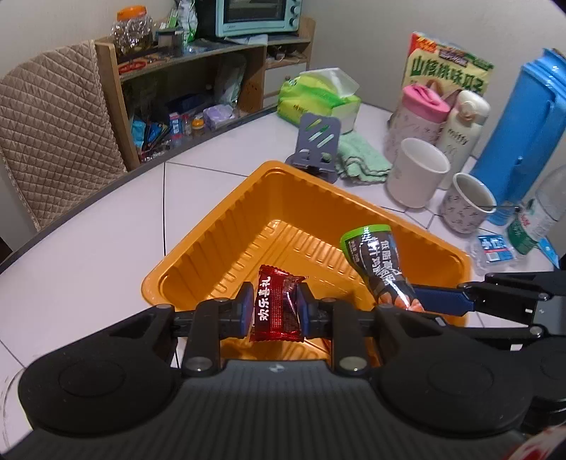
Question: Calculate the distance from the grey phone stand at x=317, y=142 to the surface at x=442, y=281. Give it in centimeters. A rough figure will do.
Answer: Approximately 25cm.

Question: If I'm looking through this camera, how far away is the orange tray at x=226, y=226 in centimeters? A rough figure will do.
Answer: Approximately 26cm.

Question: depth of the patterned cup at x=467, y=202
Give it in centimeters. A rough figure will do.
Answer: Approximately 31cm.

